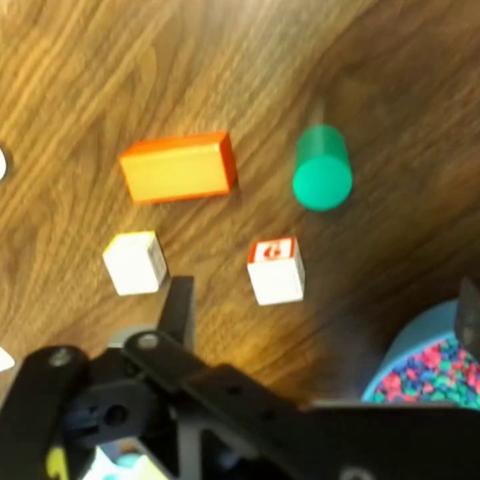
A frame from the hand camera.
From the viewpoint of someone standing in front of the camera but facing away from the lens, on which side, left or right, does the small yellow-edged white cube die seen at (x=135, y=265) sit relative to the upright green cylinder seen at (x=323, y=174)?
left
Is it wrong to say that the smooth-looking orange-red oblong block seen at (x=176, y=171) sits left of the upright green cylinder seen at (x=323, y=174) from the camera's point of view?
no
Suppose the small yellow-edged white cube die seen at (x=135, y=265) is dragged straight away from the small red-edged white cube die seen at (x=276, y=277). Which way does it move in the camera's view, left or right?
left
